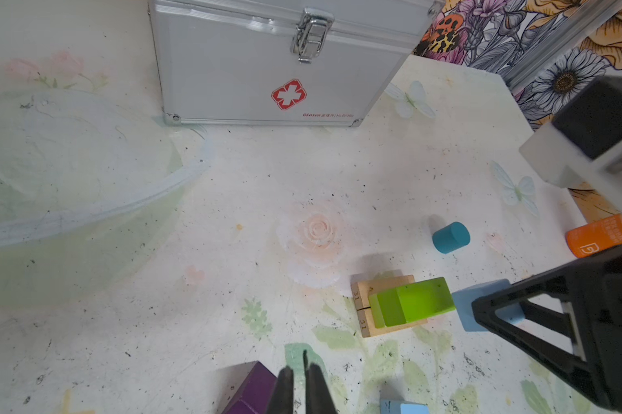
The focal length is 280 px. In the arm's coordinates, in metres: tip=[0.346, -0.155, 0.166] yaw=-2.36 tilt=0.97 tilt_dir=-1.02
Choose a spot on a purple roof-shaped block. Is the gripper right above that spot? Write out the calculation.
Purple roof-shaped block: pixel (244, 409)
Where the gripper would land: (236, 381)
Gap right in the image ~ 0.004 m
Gap up in the image ~ -0.016 m
Image right, in the arm's axes = (cos(yaw), sin(yaw)) = (cos(-2.36), sin(-2.36)) = (-0.710, -0.704)
Image up, in the arm's axes = (-sin(yaw), cos(yaw)) = (0.704, -0.710)
Move = gap right * image right + gap up * image up = 0.004 * (-0.710, -0.704) + (-0.016) * (0.704, -0.710) = (-0.014, 0.009) m
Goal = tip + move = (0.346, -0.155) + (-0.014, 0.009) = (0.332, -0.146) m
Length of the move = sqrt((-0.014)**2 + 0.009**2) = 0.017 m
Lined up (within 0.02 m)? 0.017 < 0.02, so yes
